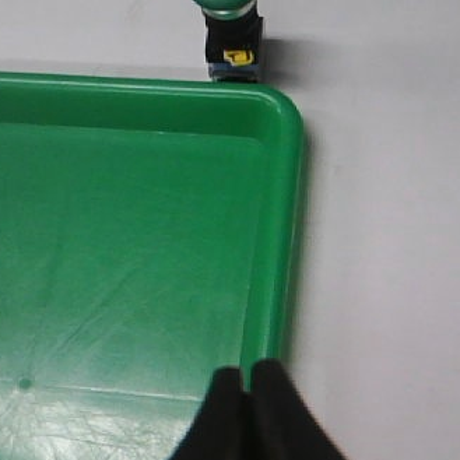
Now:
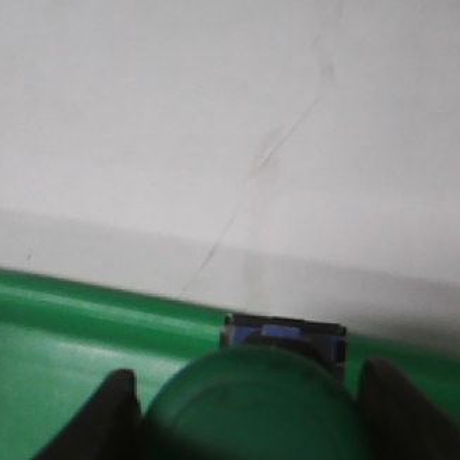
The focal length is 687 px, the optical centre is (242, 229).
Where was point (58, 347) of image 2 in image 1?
out of view
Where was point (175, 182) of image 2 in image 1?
[75, 32]
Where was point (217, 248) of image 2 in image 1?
[102, 64]
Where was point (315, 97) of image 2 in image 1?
out of view
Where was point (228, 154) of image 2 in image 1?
[110, 15]
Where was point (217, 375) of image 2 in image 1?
moved
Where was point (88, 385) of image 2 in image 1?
[15, 151]
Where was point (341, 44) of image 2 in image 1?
out of view
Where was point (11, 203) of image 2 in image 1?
out of view
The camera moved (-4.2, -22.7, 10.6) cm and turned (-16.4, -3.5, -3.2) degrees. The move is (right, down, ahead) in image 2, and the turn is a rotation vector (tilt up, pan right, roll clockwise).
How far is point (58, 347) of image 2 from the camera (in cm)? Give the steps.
Same point in image 1: out of view, so can't triangulate
Depth ≈ 27.6 cm
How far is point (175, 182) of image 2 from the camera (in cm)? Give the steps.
Same point in image 1: (75, 32)
Lens distortion: small
Corrected for the turn = (75, 32) rotated by (16.4, 3.5, 3.2) degrees = (118, -212)
Disparity in y = -212 − 182 = -394 px
Pixels from centre = -212 − 229 = -441 px
Depth = (focal length × move down − pixels from centre × move ahead) ÷ disparity = (687 × (-22.7) − (-441) × 10.6) ÷ (-394) = (-15594.9 − (-4674.6)) ÷ (-394) = -10920.3 ÷ (-394) = 27.7 cm
